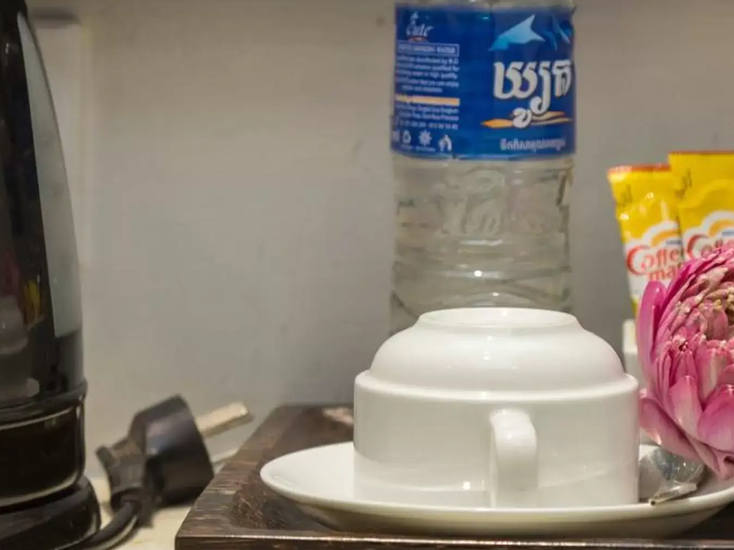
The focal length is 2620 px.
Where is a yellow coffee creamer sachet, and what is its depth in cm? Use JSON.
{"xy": [647, 224], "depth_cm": 90.0}
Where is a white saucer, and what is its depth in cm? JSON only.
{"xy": [365, 515], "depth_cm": 76.0}
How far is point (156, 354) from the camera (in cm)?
97.1
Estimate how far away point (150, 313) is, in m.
0.969
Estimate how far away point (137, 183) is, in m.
0.963
